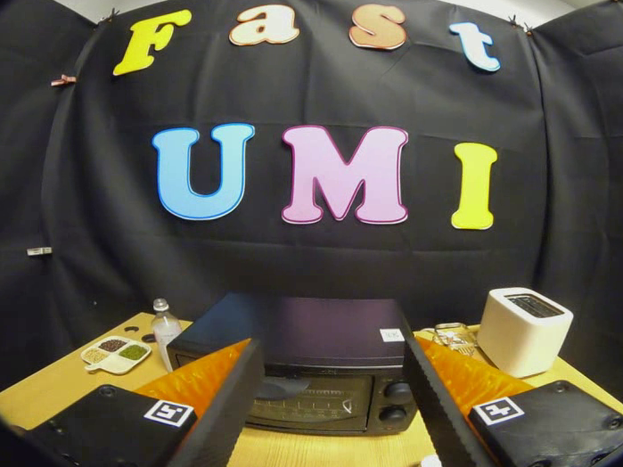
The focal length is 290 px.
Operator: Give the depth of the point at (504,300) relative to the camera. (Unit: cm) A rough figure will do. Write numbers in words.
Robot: fifty centimetres
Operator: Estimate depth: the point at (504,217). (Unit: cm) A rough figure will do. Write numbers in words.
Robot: eighty-two centimetres
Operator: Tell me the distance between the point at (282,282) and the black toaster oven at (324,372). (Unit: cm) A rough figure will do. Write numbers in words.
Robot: fifty-five centimetres
